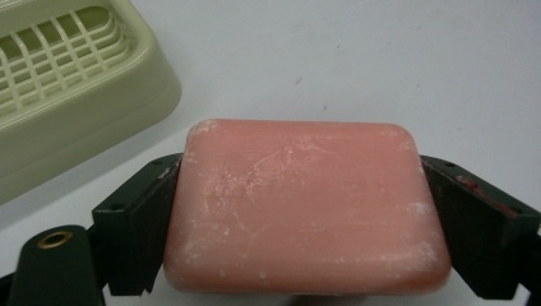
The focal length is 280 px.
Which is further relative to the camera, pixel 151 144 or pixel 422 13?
pixel 422 13

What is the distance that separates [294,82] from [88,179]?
0.358ft

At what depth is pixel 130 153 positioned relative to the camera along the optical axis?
129 millimetres

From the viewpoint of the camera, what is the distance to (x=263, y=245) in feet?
0.223

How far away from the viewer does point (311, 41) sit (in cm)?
16.4

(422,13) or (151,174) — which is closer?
(151,174)

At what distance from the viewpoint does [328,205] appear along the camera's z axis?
2.89 inches

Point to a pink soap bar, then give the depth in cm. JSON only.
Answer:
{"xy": [306, 207], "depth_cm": 7.3}

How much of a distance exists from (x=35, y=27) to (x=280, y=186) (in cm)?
15.8

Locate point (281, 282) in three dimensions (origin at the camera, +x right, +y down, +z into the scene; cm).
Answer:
(0.3, 3.1, 6.6)

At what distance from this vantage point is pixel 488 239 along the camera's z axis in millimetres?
64

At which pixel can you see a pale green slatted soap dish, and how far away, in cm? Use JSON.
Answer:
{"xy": [69, 96], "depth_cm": 10.4}

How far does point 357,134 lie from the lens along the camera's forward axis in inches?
3.38

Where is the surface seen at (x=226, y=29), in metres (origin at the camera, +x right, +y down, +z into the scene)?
(-0.027, -0.076, 0.170)

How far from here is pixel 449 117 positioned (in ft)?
0.446

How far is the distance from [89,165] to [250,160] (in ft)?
0.294

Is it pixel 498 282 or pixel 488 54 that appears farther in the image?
pixel 488 54

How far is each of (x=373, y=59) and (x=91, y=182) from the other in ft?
0.513

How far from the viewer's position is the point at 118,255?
63mm
